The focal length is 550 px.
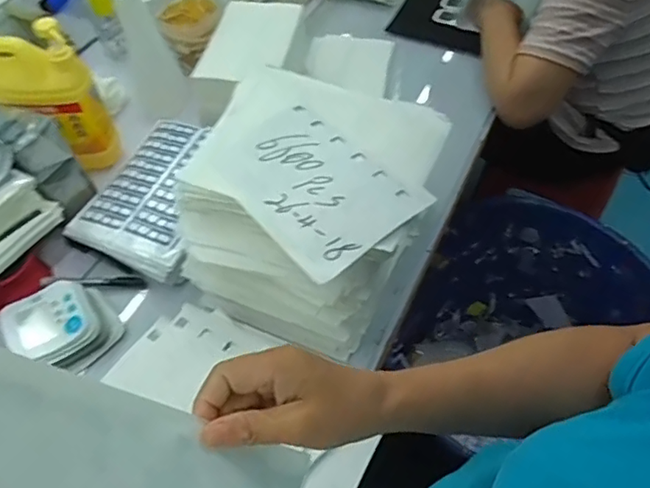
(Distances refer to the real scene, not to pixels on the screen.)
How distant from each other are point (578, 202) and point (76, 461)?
1.225 metres

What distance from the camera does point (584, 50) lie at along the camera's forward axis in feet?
2.917

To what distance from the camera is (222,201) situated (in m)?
0.631

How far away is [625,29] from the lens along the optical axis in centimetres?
90.0

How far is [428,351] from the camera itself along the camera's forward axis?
1357mm

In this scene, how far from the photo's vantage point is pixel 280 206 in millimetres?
609

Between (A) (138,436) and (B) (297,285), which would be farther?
(B) (297,285)

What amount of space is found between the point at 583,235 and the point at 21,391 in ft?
3.347

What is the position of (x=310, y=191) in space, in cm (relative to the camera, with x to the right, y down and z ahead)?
(-1.6, -5.9, 61.4)

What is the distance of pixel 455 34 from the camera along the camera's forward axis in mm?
1095

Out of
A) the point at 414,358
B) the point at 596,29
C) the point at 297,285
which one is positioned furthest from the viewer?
the point at 414,358

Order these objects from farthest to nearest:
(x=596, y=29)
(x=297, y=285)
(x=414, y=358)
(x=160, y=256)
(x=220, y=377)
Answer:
(x=414, y=358) → (x=596, y=29) → (x=160, y=256) → (x=297, y=285) → (x=220, y=377)

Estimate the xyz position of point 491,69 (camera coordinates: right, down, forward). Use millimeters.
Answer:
(297, -311, 972)

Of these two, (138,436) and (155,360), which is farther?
(155,360)

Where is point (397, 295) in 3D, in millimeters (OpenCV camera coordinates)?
(100, 70, 746)

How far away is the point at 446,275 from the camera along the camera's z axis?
122.4 cm

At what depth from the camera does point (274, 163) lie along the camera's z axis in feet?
2.102

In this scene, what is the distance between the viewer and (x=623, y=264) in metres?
1.031

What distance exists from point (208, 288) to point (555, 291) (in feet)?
2.628

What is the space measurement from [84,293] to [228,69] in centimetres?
40.6

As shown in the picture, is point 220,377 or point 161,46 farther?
point 161,46

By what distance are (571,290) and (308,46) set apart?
738 millimetres

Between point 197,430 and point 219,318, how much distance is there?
354 millimetres
